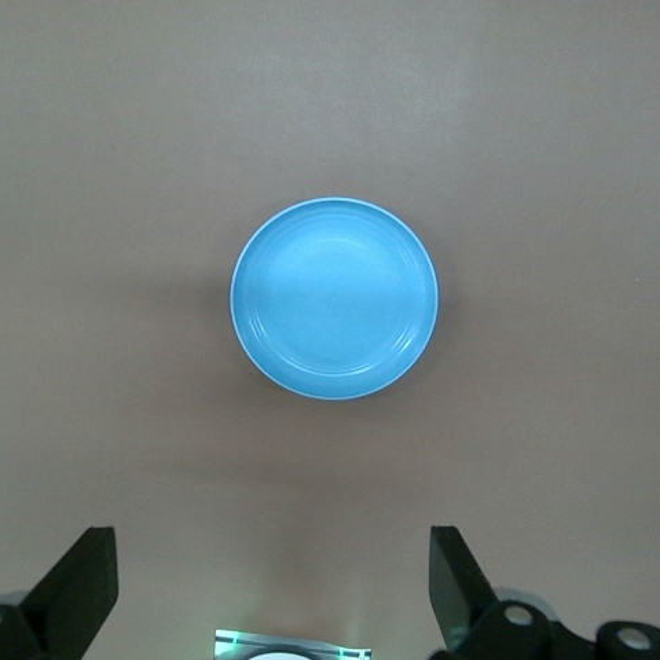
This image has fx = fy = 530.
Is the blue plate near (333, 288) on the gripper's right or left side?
right

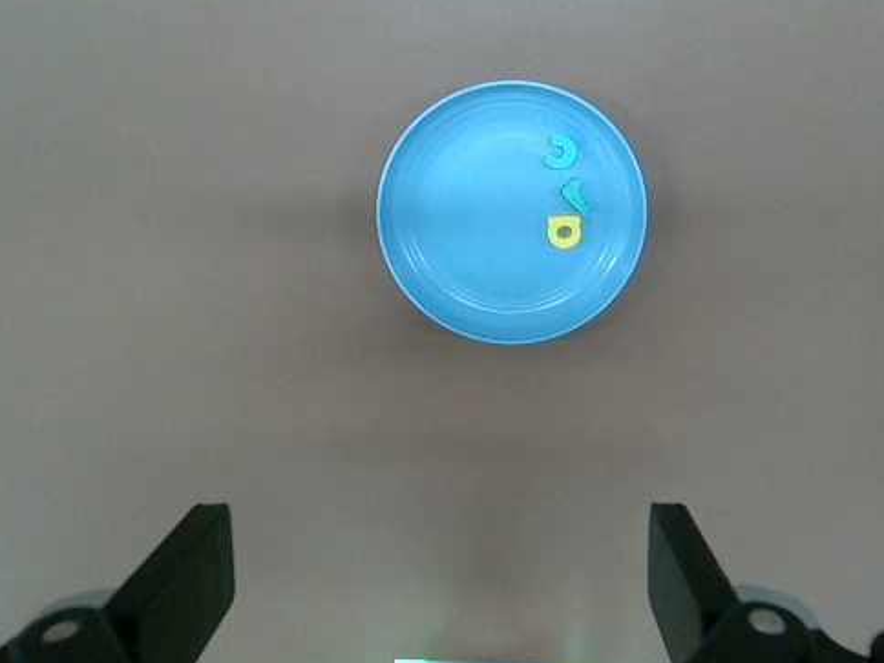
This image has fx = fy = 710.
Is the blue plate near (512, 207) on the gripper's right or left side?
right

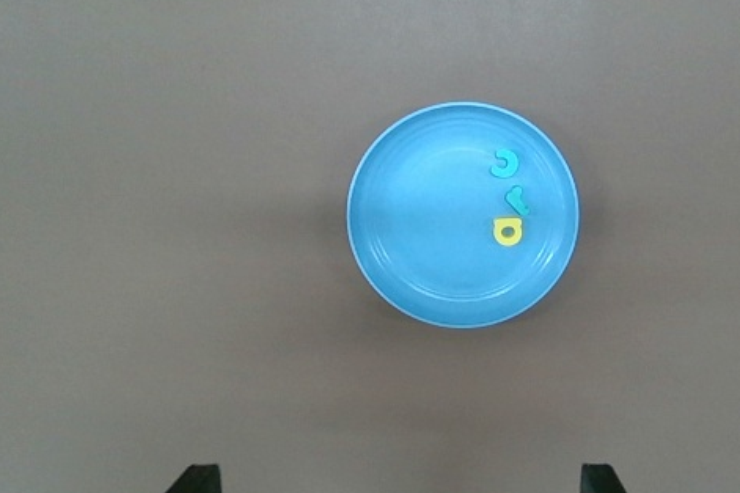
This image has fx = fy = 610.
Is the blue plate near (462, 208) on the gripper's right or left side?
right

